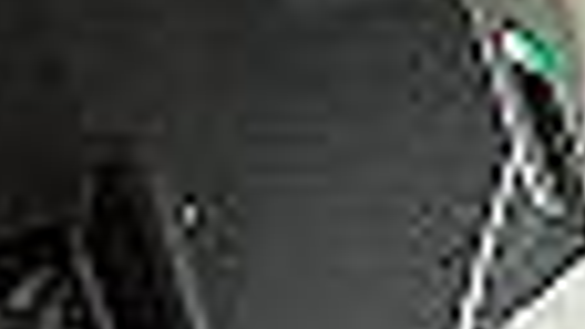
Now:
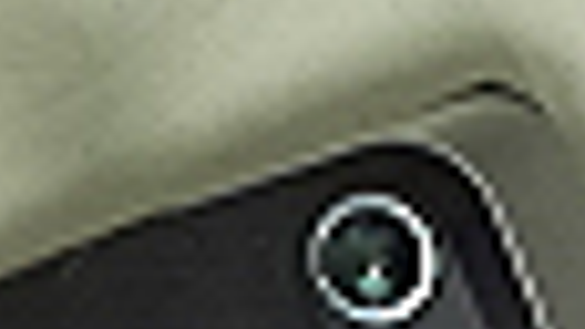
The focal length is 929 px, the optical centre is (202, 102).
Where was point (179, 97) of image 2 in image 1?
out of view
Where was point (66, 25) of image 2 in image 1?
out of view
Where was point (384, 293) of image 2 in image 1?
out of view
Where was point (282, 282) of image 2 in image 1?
out of view
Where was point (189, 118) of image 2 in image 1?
out of view
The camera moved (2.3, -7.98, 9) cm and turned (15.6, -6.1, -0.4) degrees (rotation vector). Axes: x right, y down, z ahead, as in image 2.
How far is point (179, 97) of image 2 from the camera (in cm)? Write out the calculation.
In image 1: out of view, so can't triangulate
Depth by eye ≈ 78.8 cm
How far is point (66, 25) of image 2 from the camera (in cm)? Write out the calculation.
In image 1: out of view, so can't triangulate
Depth by eye ≈ 84.9 cm
